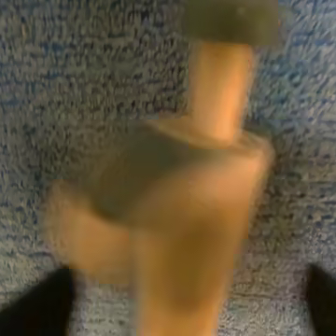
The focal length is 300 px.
(1) distance from camera to the pipette @ column 193, row 195?
a) 7.8 cm b) 12.8 cm
Solution: a) 7.8 cm
(2) Up or down from the gripper's aim in the wrist cam: how far to the pipette @ column 193, row 195?
a) up 3.4 cm b) down 3.4 cm
Solution: a) up 3.4 cm
